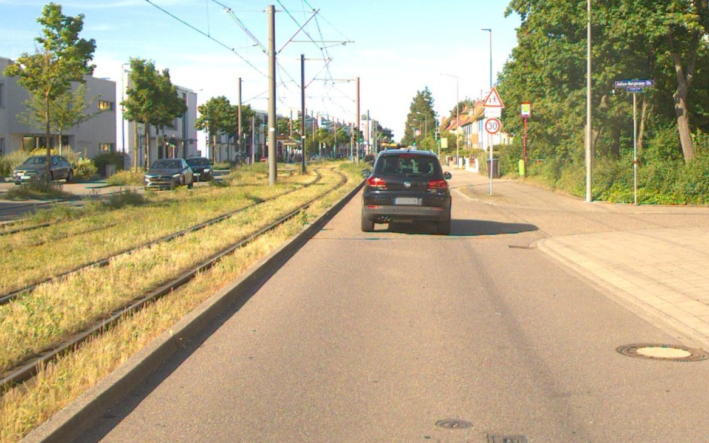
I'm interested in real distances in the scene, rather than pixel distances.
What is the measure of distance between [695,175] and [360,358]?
82.1 ft

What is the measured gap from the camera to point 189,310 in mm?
9719

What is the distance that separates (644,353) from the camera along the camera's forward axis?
7.94 metres

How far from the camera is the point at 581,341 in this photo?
8.48 meters

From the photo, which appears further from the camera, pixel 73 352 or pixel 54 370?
pixel 73 352

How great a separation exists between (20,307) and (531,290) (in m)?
5.66

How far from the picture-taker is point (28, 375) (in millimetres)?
7436

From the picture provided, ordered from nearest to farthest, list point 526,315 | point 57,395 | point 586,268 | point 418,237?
point 57,395 < point 526,315 < point 586,268 < point 418,237

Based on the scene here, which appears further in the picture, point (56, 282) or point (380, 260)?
point (380, 260)

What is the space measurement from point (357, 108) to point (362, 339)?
231ft

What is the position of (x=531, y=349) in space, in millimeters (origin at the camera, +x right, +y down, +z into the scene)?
(1485, 1021, 8206)

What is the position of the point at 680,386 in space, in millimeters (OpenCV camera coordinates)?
(2286, 1104, 6786)

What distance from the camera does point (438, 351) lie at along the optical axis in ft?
26.2

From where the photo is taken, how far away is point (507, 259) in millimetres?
15251

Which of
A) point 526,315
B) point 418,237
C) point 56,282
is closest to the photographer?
point 526,315

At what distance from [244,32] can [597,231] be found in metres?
23.3

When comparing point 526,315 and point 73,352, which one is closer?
point 73,352

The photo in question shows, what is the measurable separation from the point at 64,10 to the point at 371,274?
29729 millimetres

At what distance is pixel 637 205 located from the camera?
30.1 metres

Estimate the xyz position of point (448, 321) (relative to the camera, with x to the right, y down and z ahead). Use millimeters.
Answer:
(914, 923, 9533)

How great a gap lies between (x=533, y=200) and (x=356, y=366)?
2524cm

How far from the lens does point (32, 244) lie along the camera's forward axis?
1766 centimetres

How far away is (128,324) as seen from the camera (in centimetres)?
871
